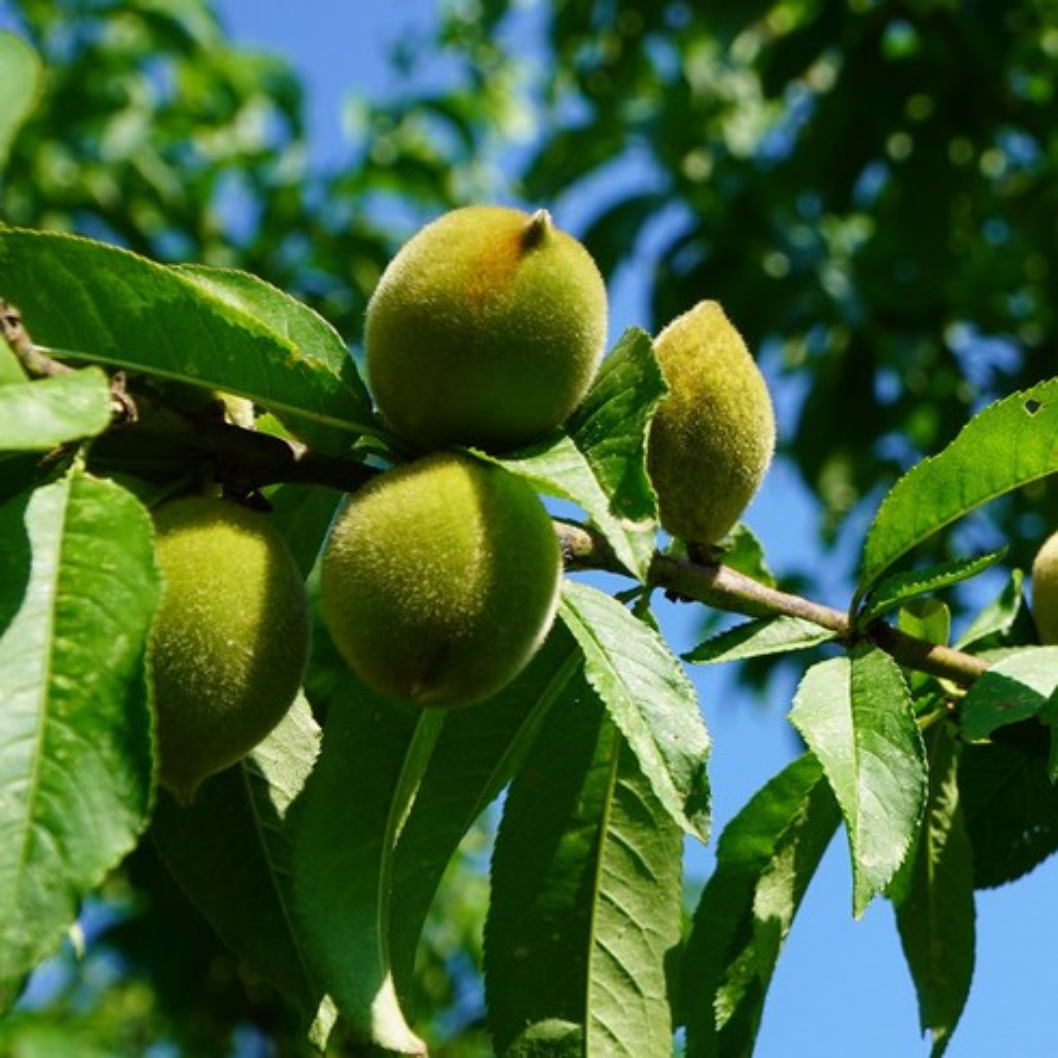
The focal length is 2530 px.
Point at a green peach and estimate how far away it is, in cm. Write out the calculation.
Pixel: (221, 635)
Edges: (188, 799), (232, 504)
Apparent size = √((232 − 188)² + (799 − 504)²) = 298 px
True size ≈ 4.0 cm
Depth = focal length × true size / apparent size = 2530 × 4.0 / 298 = 34.0 cm
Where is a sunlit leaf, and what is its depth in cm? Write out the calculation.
Pixel: (866, 758)
Edges: (853, 650), (888, 882)
Apparent size = √((888 − 853)² + (882 − 650)²) = 235 px
True size ≈ 3.4 cm
Depth = focal length × true size / apparent size = 2530 × 3.4 / 235 = 36.6 cm
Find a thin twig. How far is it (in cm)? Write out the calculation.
Pixel: (769, 605)
Edges: (562, 536), (985, 670)
Apparent size = √((985 − 562)² + (670 − 536)²) = 444 px
True size ≈ 7.1 cm
Depth = focal length × true size / apparent size = 2530 × 7.1 / 444 = 40.5 cm
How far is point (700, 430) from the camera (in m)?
0.407
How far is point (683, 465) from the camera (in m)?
0.407
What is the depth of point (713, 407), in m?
0.408
